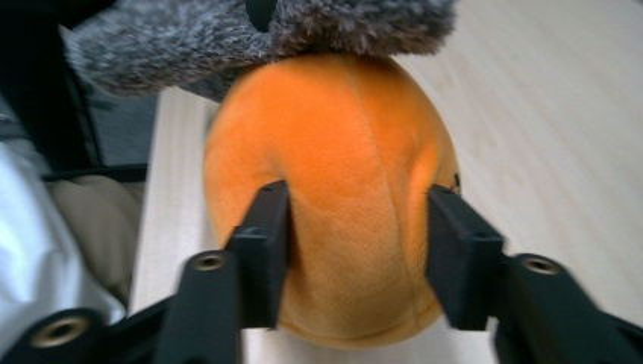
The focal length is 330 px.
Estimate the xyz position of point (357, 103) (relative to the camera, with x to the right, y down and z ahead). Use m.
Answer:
(0.010, -0.021, 0.088)

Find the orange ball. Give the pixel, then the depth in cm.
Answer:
[341, 152], 8.6 cm

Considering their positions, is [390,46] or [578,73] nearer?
[390,46]

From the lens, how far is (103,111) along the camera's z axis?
1162 millimetres

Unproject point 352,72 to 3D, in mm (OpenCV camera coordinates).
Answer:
(9, -31, 92)

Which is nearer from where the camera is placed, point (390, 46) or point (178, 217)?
point (390, 46)

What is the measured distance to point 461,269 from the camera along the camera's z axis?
7.1cm

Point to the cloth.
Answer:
(228,29)

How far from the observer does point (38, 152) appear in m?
0.421

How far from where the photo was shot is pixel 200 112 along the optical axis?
0.259 meters

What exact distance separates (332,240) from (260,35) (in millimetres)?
76

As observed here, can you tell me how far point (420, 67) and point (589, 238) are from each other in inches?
7.72

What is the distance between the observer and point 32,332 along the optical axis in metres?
0.052

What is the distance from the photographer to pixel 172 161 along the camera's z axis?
0.752ft

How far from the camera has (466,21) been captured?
1.232 feet

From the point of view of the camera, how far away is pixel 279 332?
0.168 meters

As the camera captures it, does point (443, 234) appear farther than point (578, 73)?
No

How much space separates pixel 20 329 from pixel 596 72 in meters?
0.524

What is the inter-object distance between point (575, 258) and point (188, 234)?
239 millimetres
